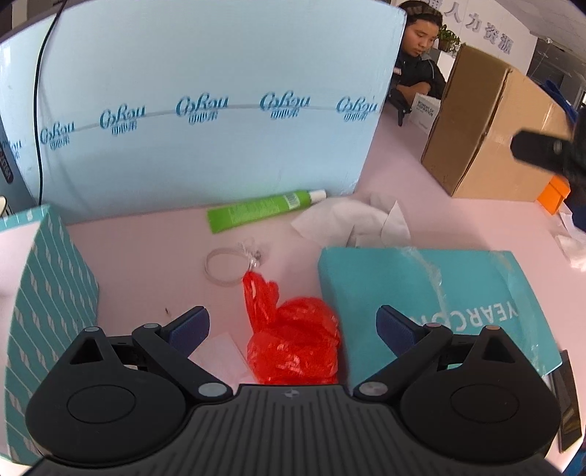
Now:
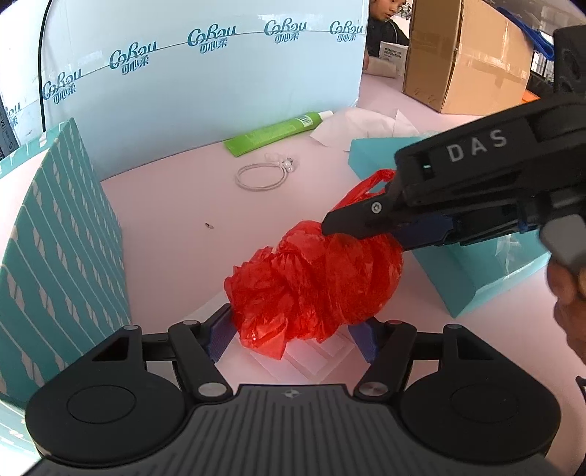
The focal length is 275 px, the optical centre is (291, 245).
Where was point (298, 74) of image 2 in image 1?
[293, 153]
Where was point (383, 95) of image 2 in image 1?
[396, 164]
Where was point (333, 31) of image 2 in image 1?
[341, 109]
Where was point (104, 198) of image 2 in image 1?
[82, 269]
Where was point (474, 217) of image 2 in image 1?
hidden
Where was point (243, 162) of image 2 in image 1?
[217, 243]
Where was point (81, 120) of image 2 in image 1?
[74, 170]
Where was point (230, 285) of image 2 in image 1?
hidden
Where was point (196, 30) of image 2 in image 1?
[186, 99]
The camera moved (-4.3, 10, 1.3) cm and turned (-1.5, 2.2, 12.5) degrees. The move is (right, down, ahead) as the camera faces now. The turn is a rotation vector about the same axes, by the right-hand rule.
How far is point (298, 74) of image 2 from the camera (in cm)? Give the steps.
Same point in image 1: (293, 153)
Lens distortion: too large to triangulate
Depth by eye ≈ 29.4 cm
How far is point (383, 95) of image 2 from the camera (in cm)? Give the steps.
Same point in image 1: (396, 164)
Lens distortion: too large to triangulate
Depth by eye ≈ 48.0 cm
